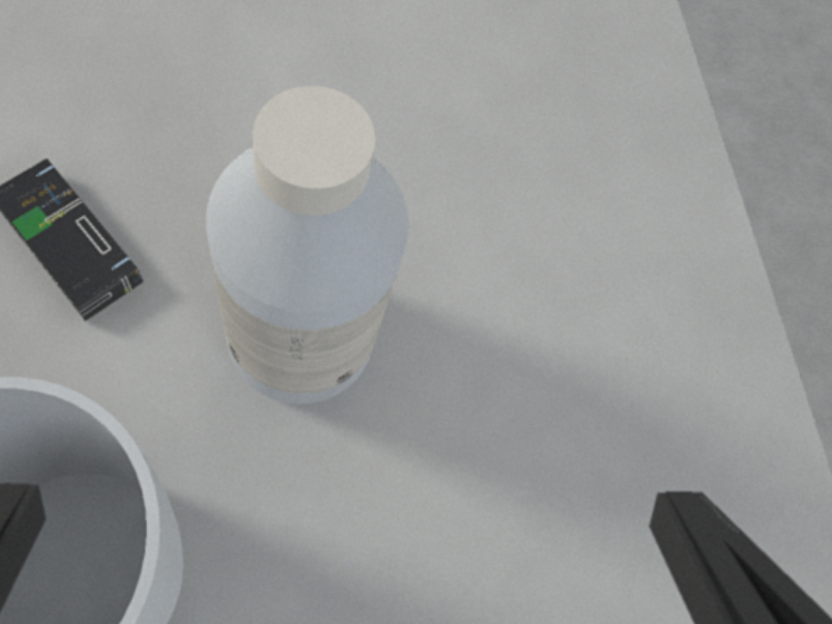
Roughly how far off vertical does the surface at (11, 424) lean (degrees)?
2
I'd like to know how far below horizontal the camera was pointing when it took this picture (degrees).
66
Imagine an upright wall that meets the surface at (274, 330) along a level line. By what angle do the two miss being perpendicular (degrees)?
90
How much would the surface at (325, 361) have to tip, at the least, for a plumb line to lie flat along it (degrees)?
0
